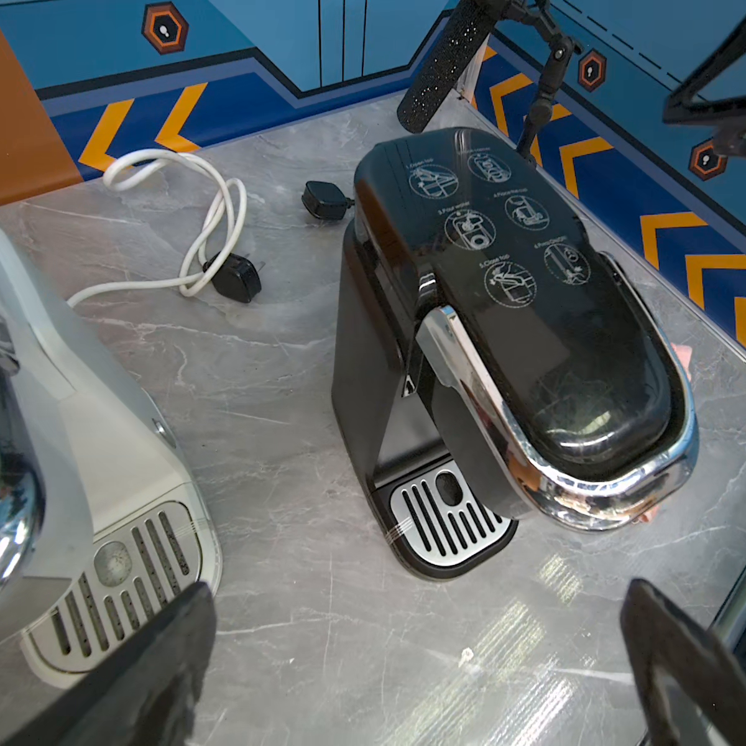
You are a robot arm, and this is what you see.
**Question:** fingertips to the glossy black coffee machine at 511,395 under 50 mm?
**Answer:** nope

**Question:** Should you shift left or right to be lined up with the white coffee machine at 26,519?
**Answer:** left

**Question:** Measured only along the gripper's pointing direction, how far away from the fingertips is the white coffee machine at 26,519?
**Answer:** about 24 mm

